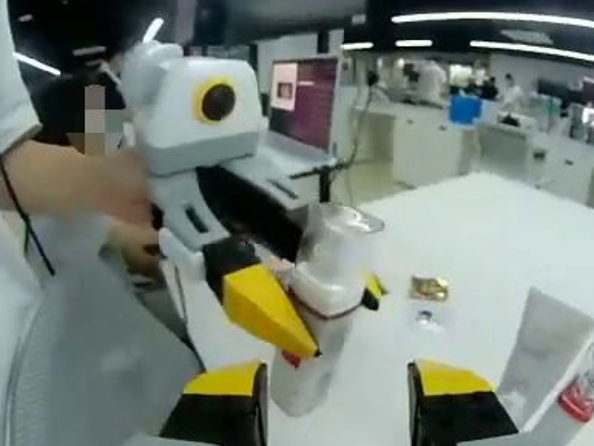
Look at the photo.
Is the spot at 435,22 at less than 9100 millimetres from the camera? yes
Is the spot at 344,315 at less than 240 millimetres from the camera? yes
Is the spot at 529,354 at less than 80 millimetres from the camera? no
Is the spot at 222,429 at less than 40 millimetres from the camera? no
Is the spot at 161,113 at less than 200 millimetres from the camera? yes
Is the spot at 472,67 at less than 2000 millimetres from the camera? no
